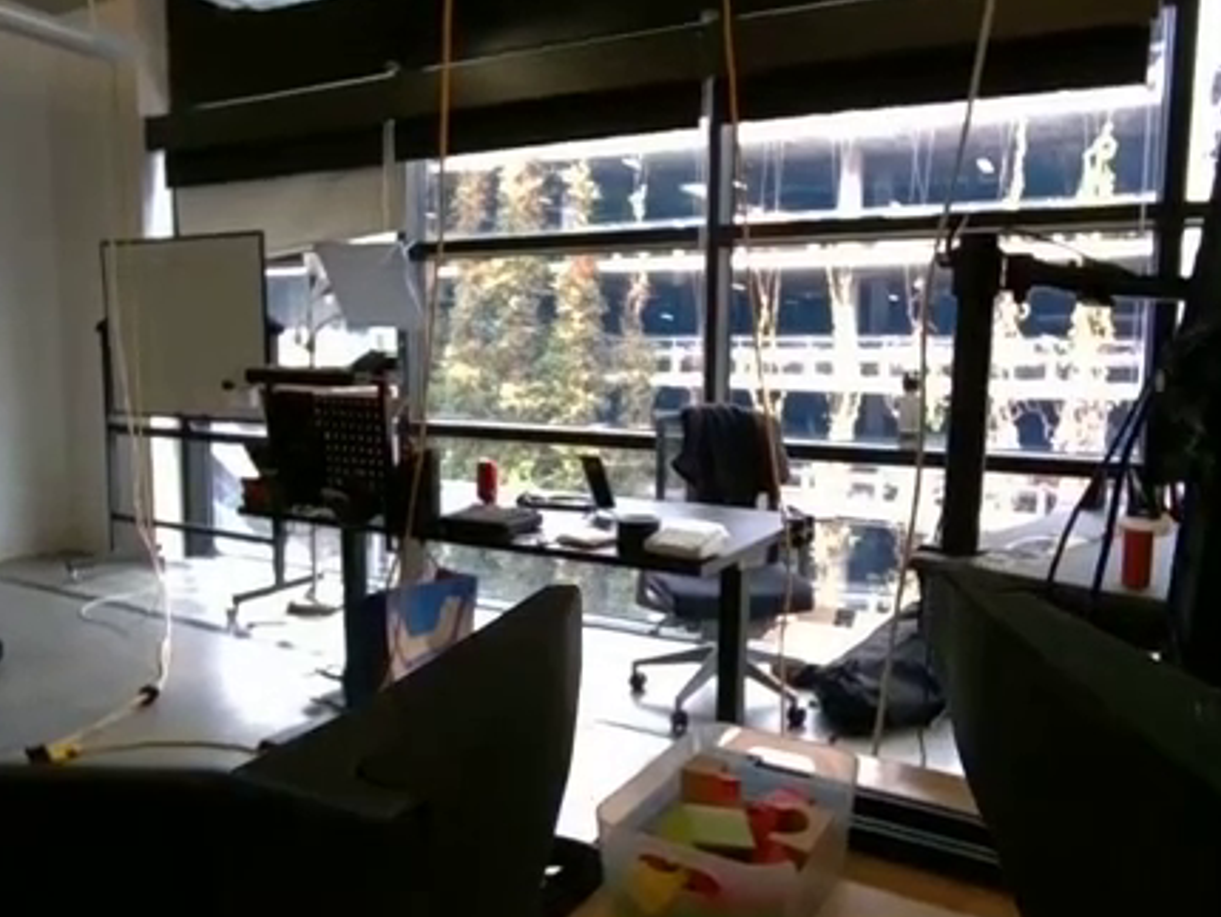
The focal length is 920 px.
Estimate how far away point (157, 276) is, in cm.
379.6
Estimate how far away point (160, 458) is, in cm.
493.6
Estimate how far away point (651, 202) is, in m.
3.607
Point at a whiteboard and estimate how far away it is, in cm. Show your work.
Pixel: (180, 282)
Edges: (181, 239), (192, 415)
Size in pixels = sqrt((192 - 181)^2 + (415 - 239)^2) = 176 px
True size ≈ 71.9 cm
Distance = focal length * true size / size in pixels = 920 * 71.9 / 176 = 375.8 cm
